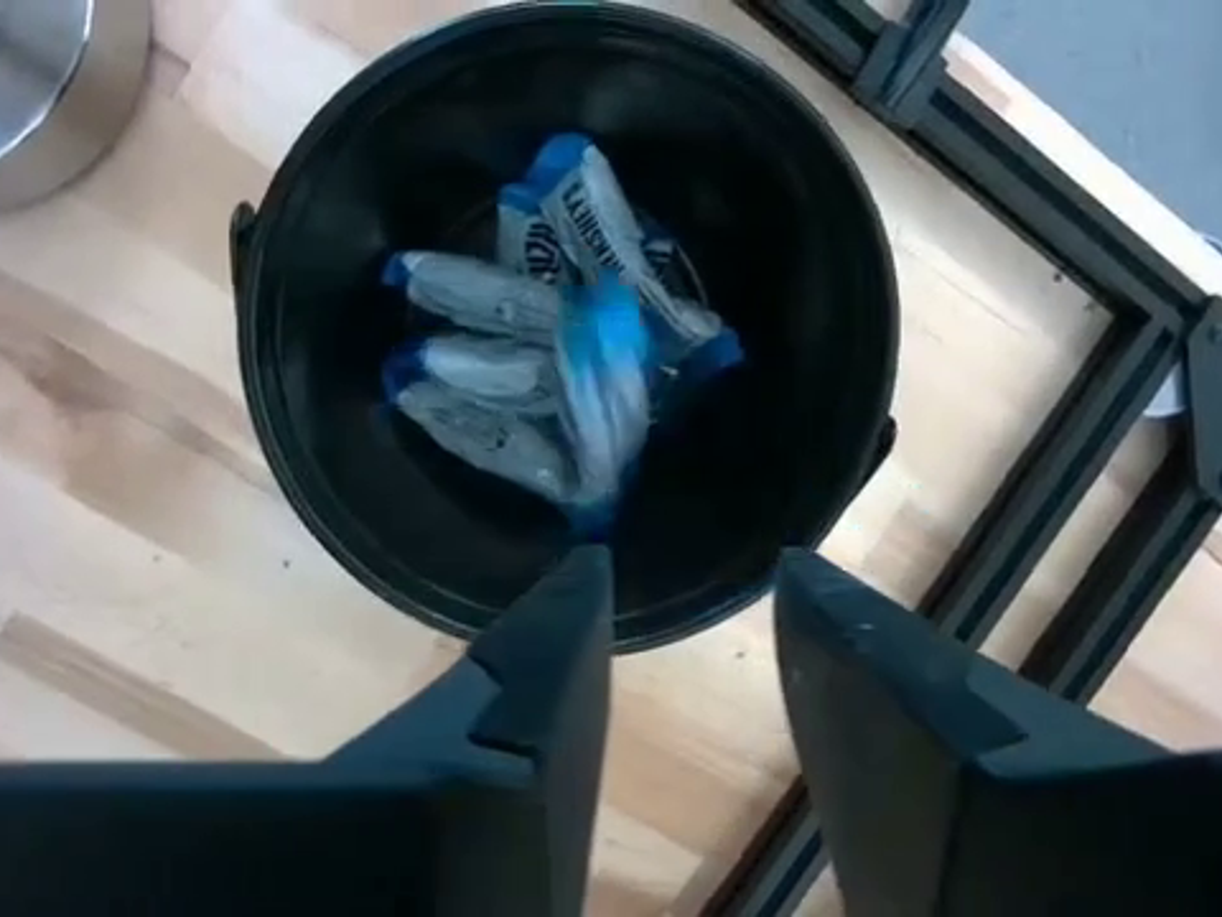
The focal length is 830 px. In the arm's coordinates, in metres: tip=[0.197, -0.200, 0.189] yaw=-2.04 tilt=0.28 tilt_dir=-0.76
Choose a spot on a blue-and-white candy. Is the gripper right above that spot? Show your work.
Blue-and-white candy: at (589, 385)
Spot straight below the gripper: (630, 468)
Error right in the picture ≈ -0.013 m
Error up in the picture ≈ 0.026 m
Picture right, in the arm's axes = (cos(yaw), sin(yaw)) = (cos(-2.04), sin(-2.04)) = (-0.452, -0.892)
Picture up, in the arm's axes = (-sin(yaw), cos(yaw)) = (0.892, -0.452)
Move = error right · picture right + error up · picture up = -0.013 · (-0.452, -0.892) + 0.026 · (0.892, -0.452) = (0.029, 0.000) m
Target = tip + move = (0.197, -0.200) + (0.029, 0.000) = (0.226, -0.200) m
Distance to move = √(0.029² + 0.000²) = 0.029 m
Lined up (within 0.02 m)? 0.029 ≥ 0.02, so no
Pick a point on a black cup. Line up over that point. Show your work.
Black cup: at (566, 332)
Spot straight below the gripper: (630, 468)
Error right in the picture ≈ -0.020 m
Error up in the picture ≈ 0.041 m
Picture right, in the arm's axes = (cos(yaw), sin(yaw)) = (cos(-2.04), sin(-2.04)) = (-0.452, -0.892)
Picture up, in the arm's axes = (-sin(yaw), cos(yaw)) = (0.892, -0.452)
Move = error right · picture right + error up · picture up = -0.020 · (-0.452, -0.892) + 0.041 · (0.892, -0.452) = (0.046, -0.001) m
Target = tip + move = (0.197, -0.200) + (0.046, -0.001) = (0.243, -0.201) m
Distance to move = √(0.046² + (-0.001)²) = 0.046 m
Lined up before the move (within 0.02 m)? 0.046 ≥ 0.02, so no
